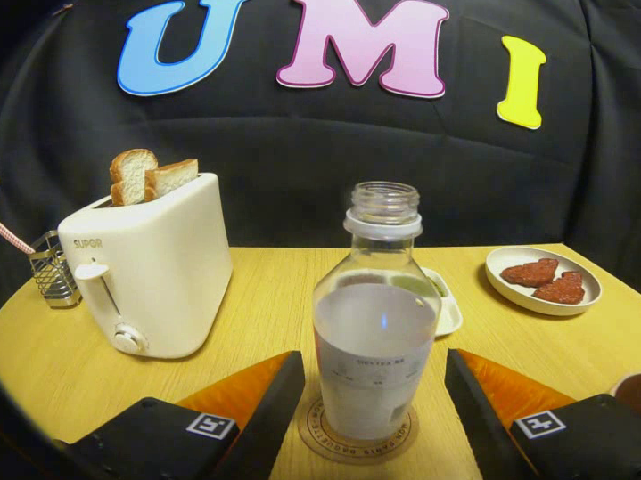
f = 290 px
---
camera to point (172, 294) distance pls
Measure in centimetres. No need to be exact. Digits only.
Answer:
22
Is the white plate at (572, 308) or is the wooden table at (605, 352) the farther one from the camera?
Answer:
white plate
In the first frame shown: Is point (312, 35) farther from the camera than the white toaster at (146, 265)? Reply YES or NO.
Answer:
YES.
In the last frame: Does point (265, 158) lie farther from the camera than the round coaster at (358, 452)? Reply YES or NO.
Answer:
YES.
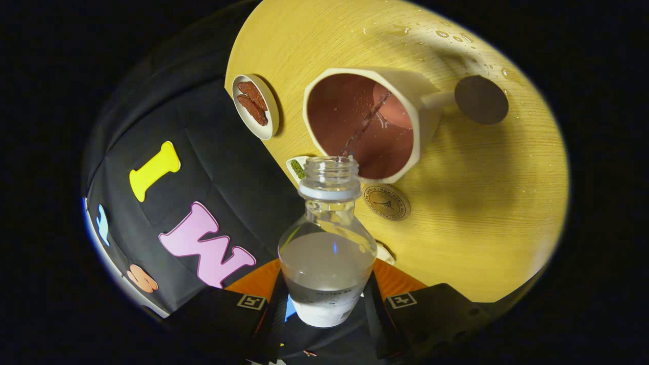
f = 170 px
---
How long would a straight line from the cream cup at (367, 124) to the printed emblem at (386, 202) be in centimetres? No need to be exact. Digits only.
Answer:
17
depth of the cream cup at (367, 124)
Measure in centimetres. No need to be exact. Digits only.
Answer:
16
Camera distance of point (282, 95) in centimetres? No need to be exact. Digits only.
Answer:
28
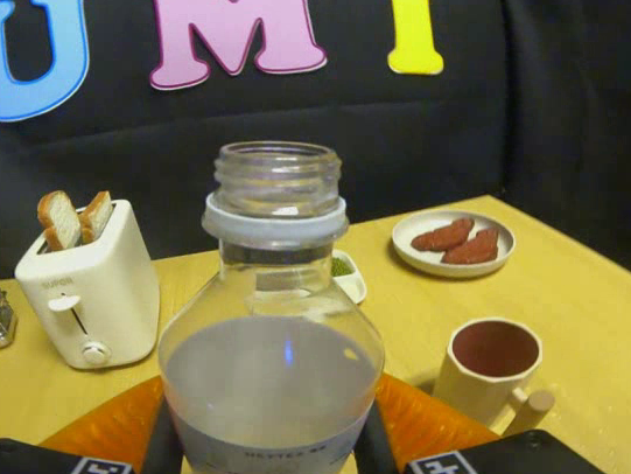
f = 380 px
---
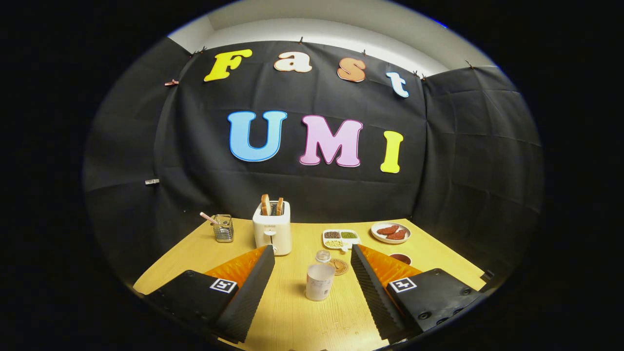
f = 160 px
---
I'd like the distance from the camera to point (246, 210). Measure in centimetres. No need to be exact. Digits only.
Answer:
78
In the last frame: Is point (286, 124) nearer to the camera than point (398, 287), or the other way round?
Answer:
point (398, 287)
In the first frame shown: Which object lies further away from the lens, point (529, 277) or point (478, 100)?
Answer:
point (478, 100)
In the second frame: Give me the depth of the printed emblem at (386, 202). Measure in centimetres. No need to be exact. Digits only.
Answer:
27
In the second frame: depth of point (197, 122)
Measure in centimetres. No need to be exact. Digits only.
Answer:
52
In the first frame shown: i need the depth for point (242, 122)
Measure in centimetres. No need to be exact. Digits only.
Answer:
49
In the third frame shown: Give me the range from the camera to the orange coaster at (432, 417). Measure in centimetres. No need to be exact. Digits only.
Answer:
10
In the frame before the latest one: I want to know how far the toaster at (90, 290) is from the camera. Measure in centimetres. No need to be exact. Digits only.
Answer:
33
